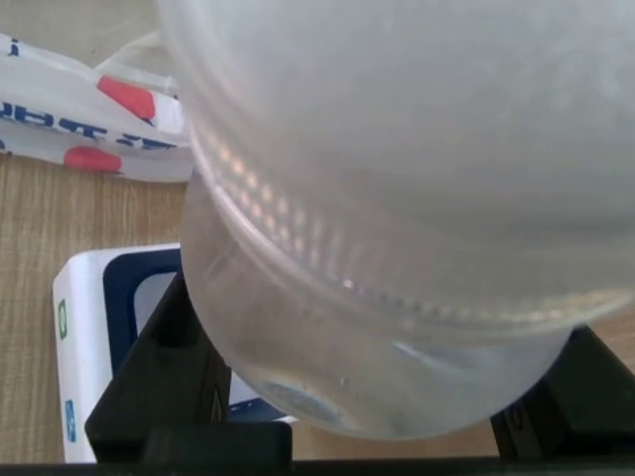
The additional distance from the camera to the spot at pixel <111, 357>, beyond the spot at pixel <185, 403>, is 4 inches.
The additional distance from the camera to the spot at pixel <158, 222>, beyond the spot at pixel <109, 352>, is 4 inches.
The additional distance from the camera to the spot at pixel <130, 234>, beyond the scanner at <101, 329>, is 3 inches.
